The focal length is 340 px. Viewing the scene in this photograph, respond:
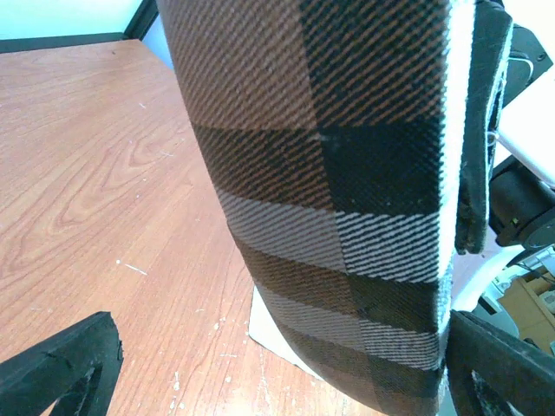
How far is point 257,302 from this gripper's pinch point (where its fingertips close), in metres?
0.361

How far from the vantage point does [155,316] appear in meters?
0.325

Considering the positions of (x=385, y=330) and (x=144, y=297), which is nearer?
(x=385, y=330)

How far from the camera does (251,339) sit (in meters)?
0.396

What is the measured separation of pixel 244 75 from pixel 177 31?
1.8 cm

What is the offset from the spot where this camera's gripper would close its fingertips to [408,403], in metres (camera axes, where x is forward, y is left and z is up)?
(0.008, -0.040, -0.025)

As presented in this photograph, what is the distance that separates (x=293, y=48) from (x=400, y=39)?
0.019 meters

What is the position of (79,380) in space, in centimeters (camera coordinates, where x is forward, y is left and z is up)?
(7.8, 4.6, -4.0)

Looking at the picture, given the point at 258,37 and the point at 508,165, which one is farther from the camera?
the point at 508,165

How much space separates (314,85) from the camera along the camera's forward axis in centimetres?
6.6

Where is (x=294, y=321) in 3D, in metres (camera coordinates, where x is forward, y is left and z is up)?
(0.111, -0.006, -0.037)

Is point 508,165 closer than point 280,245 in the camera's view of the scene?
No

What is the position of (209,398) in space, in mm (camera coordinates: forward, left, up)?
(312, 60, -175)

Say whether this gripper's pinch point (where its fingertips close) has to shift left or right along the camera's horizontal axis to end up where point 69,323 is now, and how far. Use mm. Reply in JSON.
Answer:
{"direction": "left", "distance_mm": 164}

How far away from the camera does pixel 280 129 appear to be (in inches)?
2.89

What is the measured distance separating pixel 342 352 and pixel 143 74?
0.638 meters

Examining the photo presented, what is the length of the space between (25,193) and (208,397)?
25.3cm

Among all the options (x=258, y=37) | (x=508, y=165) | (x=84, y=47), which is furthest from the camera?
(x=84, y=47)

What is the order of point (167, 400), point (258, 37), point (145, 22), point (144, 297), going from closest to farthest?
point (258, 37) < point (167, 400) < point (144, 297) < point (145, 22)

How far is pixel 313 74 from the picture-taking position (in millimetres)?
65

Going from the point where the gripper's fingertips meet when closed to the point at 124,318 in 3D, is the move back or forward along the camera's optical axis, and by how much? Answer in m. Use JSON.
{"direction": "forward", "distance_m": 0.207}

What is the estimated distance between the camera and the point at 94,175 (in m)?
0.383

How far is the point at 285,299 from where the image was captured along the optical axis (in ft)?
0.347

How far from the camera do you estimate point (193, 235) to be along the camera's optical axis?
43.9 centimetres

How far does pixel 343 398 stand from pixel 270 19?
487mm

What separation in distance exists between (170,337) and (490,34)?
0.326 meters

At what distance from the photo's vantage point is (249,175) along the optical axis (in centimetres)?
8.3
